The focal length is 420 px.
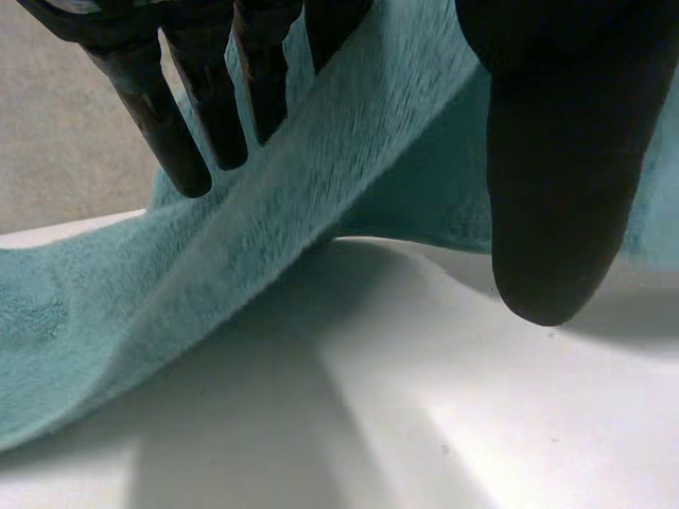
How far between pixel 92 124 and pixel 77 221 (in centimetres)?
14.7

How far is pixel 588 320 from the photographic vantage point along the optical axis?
23.7cm

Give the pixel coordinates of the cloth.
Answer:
(266,233)

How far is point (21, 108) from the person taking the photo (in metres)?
0.569

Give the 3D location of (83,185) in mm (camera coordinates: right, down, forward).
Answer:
(-387, -110, 622)

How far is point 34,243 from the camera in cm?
54.9

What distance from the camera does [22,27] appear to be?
0.542 m

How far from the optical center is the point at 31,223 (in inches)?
24.26

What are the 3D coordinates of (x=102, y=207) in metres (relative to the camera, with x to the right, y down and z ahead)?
(-0.368, -0.079, 0.639)

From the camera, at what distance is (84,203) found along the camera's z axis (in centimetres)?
63.0

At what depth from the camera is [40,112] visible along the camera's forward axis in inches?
22.74

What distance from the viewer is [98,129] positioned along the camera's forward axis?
605 millimetres
